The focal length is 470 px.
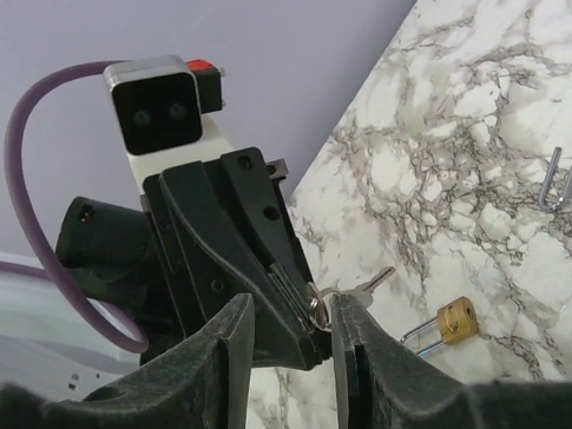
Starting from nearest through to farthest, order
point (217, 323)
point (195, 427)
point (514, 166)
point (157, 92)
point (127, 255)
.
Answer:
1. point (195, 427)
2. point (217, 323)
3. point (157, 92)
4. point (127, 255)
5. point (514, 166)

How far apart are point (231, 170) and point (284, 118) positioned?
498mm

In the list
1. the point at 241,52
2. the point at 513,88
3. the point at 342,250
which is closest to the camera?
the point at 513,88

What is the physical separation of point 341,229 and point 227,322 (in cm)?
44.9

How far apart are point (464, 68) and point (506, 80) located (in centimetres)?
7.4

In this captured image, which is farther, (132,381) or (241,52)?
(241,52)

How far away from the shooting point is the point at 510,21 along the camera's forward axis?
0.459 metres

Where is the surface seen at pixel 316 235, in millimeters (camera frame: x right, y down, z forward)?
(40, 27, 601)

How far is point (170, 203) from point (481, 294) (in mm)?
241

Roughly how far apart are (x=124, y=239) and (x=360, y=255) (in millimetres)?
275

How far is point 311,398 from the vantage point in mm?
454

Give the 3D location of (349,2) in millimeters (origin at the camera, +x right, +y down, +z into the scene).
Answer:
(90, -298, 667)

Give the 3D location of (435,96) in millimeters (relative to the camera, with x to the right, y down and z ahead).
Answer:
(166, -131, 512)

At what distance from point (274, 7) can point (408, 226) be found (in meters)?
0.379

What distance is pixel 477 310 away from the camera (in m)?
0.334

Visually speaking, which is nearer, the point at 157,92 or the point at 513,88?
the point at 157,92

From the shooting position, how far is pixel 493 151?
39.6cm

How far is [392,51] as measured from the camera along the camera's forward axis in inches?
25.85

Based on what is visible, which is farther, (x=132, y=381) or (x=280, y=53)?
(x=280, y=53)

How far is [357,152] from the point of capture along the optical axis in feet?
1.988

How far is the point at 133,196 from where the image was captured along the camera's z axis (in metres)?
0.707

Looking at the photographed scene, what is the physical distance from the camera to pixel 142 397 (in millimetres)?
70

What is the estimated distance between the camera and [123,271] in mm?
286
